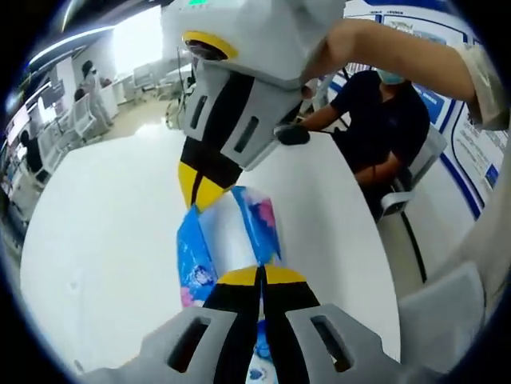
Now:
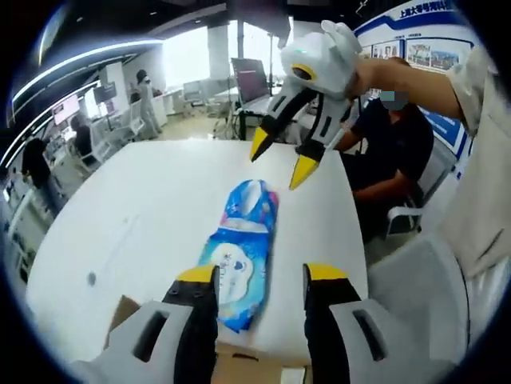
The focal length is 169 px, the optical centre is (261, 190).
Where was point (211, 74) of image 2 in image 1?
[162, 54]
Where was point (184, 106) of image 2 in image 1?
[135, 92]
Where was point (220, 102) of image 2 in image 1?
[172, 82]
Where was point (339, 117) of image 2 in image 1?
moved
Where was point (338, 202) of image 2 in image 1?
[354, 218]
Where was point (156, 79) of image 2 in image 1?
[105, 68]
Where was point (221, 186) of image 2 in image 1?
[178, 217]
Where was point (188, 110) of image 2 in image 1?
[139, 95]
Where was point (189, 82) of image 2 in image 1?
[140, 66]
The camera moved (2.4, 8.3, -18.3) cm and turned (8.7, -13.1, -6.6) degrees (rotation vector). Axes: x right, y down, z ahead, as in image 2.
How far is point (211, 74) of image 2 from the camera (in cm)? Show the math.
Same point in image 1: (162, 54)
Lens distortion: too large to triangulate
Depth by eye ≈ 364.3 cm
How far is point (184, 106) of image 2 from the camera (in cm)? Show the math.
Same point in image 1: (135, 92)
Lens distortion: too large to triangulate
Depth by eye ≈ 381.0 cm
